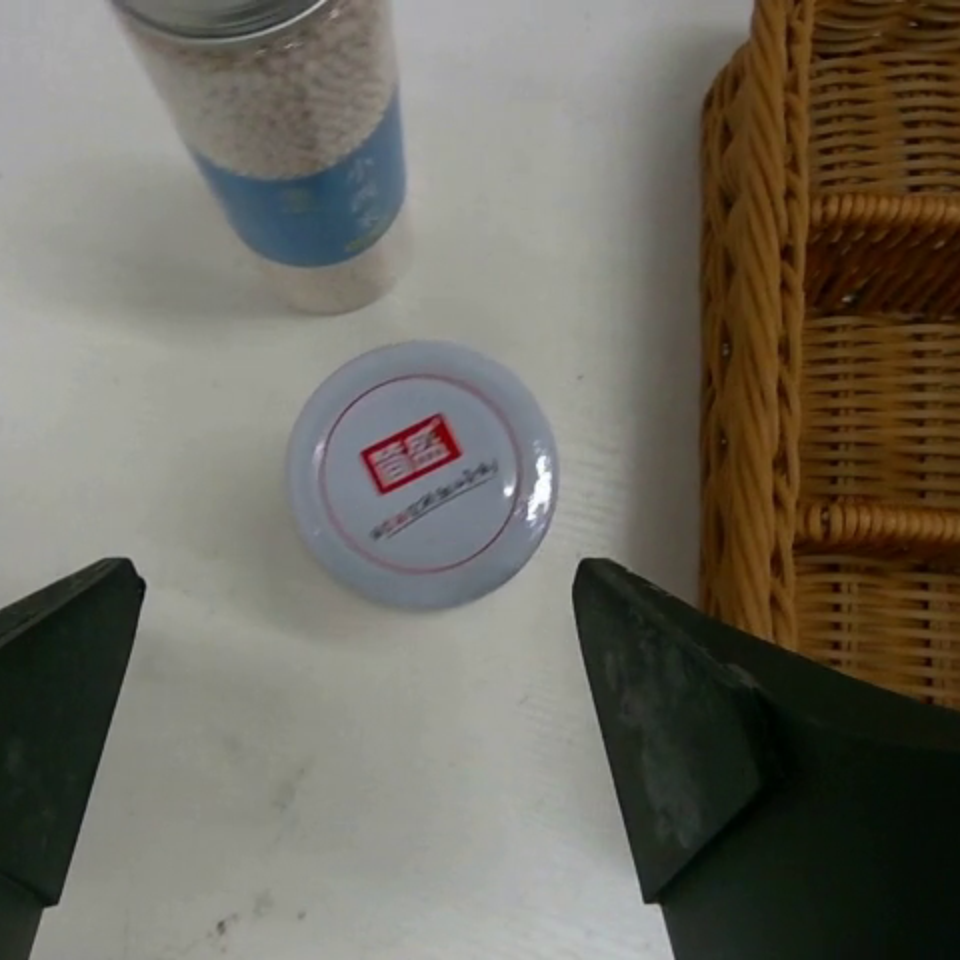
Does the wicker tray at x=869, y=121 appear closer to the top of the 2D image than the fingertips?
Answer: Yes
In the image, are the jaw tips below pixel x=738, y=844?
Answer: No
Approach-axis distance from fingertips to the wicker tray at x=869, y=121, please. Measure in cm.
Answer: 18.5 cm
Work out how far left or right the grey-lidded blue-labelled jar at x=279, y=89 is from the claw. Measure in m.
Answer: Left by 0.016 m
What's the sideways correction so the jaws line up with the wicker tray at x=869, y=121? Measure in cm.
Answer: Right by 17.4 cm
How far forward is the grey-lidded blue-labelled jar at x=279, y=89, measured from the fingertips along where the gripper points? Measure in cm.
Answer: 8.4 cm
